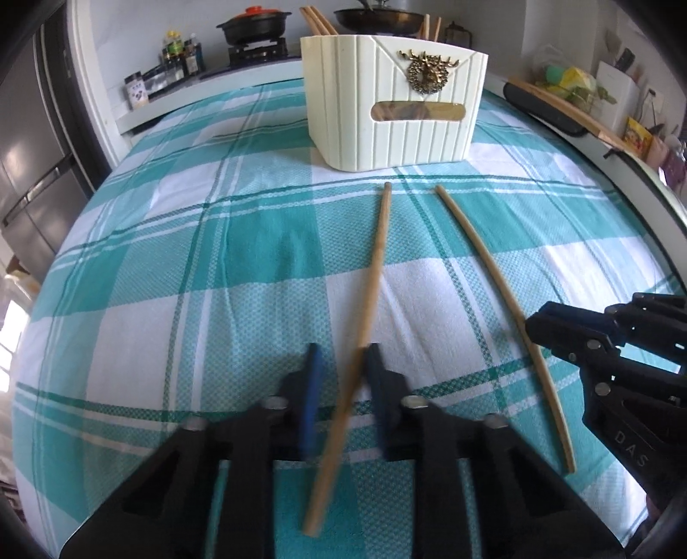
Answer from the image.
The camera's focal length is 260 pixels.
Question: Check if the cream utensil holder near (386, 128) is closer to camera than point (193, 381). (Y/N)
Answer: N

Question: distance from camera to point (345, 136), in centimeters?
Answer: 19.3cm.

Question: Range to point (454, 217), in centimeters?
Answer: About 18.4cm from the camera.

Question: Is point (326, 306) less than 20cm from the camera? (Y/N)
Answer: Y

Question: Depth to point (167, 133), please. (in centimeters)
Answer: About 36.2cm.

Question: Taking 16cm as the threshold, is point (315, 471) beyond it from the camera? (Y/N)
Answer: N

